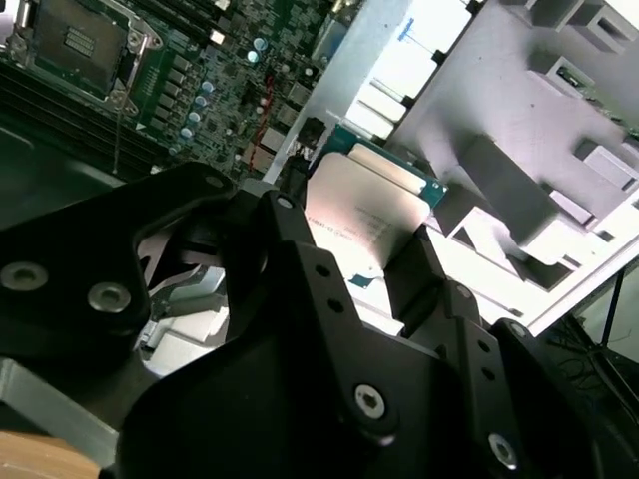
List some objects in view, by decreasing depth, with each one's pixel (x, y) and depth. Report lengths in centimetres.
- green computer motherboard: [221, 84], 29.2 cm
- green computer motherboard: [589, 92], 28.8 cm

